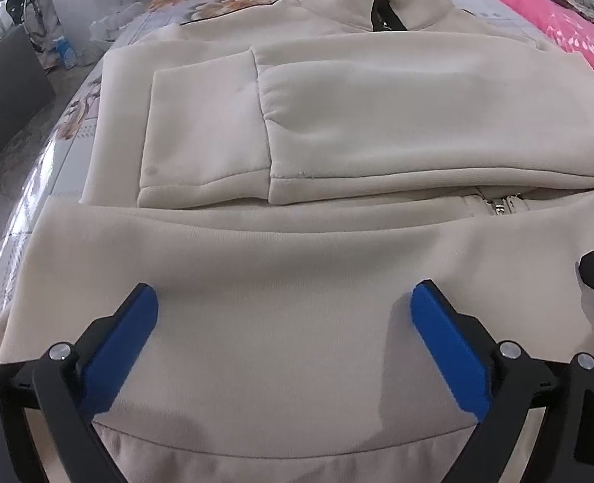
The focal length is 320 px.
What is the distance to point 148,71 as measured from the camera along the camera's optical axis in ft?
0.575

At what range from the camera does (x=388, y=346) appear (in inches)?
4.20

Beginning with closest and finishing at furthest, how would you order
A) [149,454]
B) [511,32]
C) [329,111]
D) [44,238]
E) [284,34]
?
[149,454]
[44,238]
[329,111]
[284,34]
[511,32]

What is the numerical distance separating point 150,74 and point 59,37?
1655mm

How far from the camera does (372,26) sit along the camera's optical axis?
227 mm

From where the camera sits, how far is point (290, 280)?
11.4cm

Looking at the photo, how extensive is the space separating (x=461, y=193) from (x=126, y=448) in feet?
0.576

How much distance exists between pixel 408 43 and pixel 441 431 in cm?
23.9

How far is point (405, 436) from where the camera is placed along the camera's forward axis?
0.296ft

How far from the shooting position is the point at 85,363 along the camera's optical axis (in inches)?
2.42

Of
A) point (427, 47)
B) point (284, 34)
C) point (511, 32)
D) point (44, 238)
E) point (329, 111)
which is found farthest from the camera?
point (511, 32)

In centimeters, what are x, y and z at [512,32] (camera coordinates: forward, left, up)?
(27.4, -29.3, 26.0)

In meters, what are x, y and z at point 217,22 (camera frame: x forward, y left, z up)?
(0.222, 0.069, 0.190)

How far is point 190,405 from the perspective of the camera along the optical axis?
9.4cm

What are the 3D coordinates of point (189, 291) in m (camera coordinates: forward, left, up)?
(0.111, 0.039, -0.019)

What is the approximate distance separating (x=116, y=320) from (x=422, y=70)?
0.213 metres

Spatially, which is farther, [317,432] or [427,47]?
[427,47]

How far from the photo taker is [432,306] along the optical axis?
9.5cm

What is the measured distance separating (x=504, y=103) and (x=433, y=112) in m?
0.071

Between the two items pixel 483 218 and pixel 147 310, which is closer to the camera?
pixel 147 310

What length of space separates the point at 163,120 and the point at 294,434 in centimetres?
15.9

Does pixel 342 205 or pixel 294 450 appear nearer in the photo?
pixel 294 450

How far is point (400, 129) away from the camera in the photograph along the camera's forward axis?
0.150 metres
